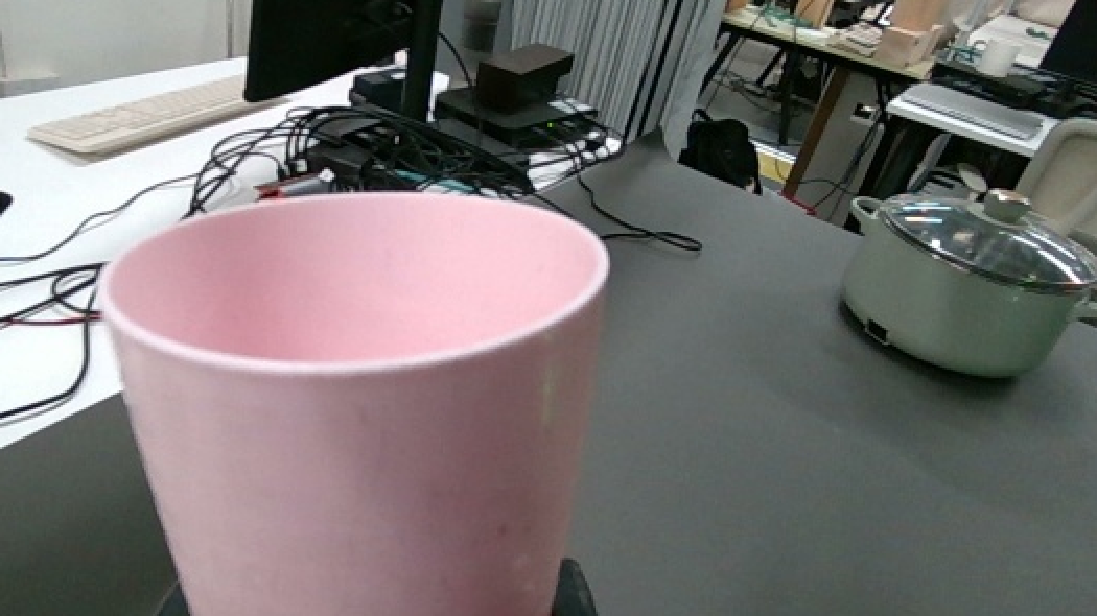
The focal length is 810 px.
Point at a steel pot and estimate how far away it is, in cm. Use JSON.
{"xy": [966, 287], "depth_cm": 88.5}
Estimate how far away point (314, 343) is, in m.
0.15
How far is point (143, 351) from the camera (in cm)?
9.4
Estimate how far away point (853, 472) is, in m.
0.77
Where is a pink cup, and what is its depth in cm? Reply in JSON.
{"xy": [358, 370], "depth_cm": 8.8}
